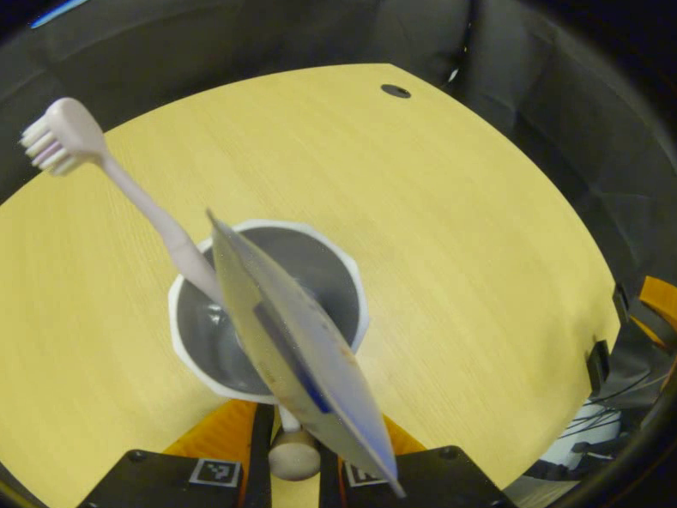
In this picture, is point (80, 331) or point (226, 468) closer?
point (226, 468)

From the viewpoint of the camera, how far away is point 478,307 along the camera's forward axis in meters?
0.255

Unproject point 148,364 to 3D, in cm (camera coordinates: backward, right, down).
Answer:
(-17.6, -16.1, 10.8)

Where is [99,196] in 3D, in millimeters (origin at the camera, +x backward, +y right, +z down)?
(-229, -278, -88)

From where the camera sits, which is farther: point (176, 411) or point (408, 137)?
point (408, 137)

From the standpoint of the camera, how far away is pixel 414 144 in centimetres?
34.1

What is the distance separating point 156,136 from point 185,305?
0.332 meters

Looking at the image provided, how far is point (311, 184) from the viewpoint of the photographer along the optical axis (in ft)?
0.919

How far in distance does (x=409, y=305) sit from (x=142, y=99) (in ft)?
1.723

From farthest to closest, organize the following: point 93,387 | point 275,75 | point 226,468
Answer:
point 275,75 > point 93,387 > point 226,468

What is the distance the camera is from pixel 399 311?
239 millimetres

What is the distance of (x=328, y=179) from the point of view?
11.34 inches

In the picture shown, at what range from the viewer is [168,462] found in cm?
5.0

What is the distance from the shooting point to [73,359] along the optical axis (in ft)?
0.501

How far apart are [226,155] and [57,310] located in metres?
0.278

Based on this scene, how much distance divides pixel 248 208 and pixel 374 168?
0.154 m

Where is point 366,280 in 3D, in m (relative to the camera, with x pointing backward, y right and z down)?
(-0.246, 0.026, 0.026)

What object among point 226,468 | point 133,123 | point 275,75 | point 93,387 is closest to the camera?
point 226,468

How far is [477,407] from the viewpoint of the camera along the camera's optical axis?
0.211 meters

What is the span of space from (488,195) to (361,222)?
20.2 cm

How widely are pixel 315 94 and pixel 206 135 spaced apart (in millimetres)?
190

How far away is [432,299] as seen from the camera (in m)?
0.249
